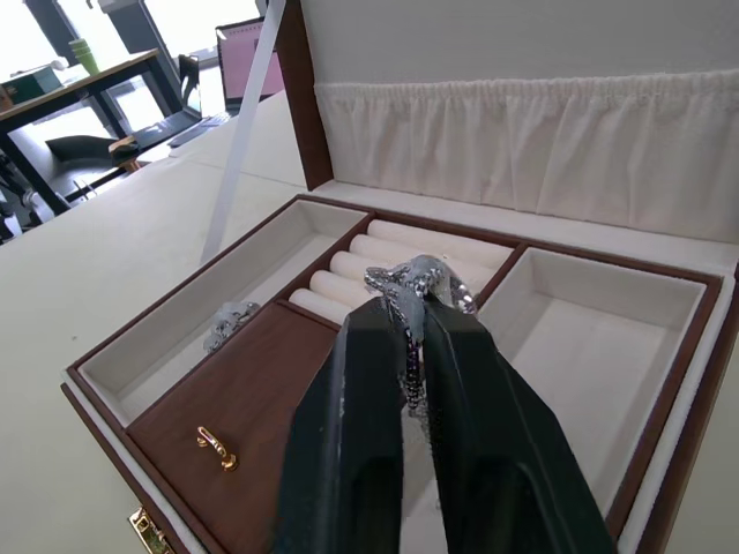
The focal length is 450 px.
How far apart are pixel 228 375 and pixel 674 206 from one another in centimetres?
18.0

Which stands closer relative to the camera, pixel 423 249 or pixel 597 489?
pixel 597 489

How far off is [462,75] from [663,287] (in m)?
0.122

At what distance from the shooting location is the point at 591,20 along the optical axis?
0.157 m

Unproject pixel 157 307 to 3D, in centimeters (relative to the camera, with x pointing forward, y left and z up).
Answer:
(22.8, 10.6, -1.4)

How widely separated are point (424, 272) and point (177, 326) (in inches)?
6.89

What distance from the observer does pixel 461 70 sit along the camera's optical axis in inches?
7.88

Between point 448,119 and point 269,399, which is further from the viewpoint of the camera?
point 448,119

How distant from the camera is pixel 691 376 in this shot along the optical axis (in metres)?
0.122

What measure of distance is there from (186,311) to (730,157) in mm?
243

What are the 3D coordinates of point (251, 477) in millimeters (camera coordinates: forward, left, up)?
(133, 34, -58)

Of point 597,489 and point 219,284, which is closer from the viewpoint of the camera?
point 597,489

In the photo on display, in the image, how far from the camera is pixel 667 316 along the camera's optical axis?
157 millimetres

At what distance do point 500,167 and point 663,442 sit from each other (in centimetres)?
13.3

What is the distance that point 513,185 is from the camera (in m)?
0.206

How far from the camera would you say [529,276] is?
7.08 inches

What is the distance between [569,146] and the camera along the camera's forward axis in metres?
0.181

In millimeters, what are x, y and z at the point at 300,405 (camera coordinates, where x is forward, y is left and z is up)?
(71, 10, -20)

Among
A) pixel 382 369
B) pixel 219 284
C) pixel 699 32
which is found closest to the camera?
pixel 382 369

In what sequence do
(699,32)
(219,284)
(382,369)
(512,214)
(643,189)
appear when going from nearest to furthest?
(382,369)
(699,32)
(643,189)
(512,214)
(219,284)

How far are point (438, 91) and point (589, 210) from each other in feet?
0.288

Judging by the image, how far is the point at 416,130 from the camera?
0.229 metres

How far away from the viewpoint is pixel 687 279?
0.146 m
